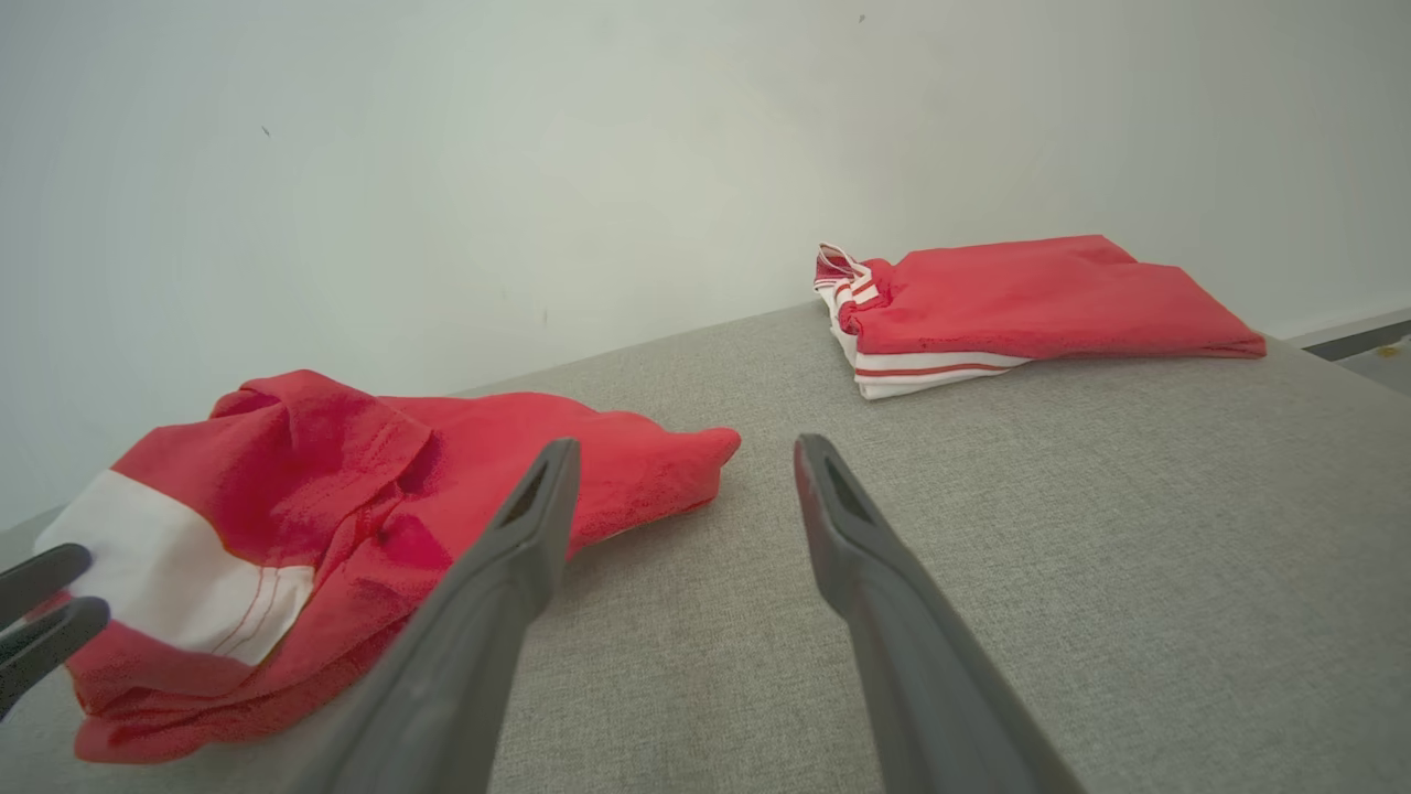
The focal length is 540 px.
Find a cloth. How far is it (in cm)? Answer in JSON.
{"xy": [977, 310], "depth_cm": 29.0}
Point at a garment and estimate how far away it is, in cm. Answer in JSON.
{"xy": [281, 519], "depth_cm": 20.1}
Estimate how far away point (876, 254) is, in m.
0.603
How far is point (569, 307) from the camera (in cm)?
60.6
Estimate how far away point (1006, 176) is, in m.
0.573
